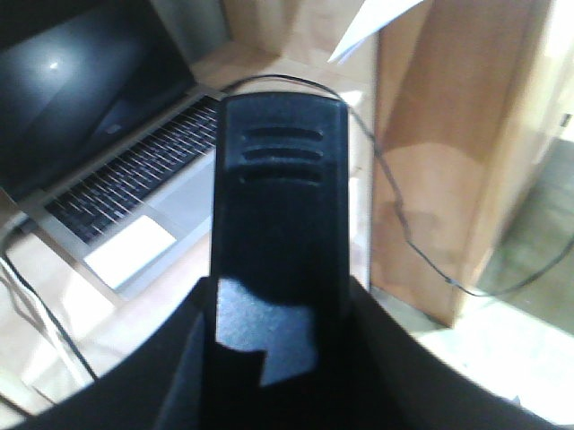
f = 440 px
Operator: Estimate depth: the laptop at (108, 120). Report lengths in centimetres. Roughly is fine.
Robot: 65
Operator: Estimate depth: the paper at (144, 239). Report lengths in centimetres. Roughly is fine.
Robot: 50
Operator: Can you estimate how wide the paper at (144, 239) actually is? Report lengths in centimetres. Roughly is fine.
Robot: 8
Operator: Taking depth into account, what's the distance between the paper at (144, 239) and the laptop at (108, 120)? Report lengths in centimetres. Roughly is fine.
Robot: 23
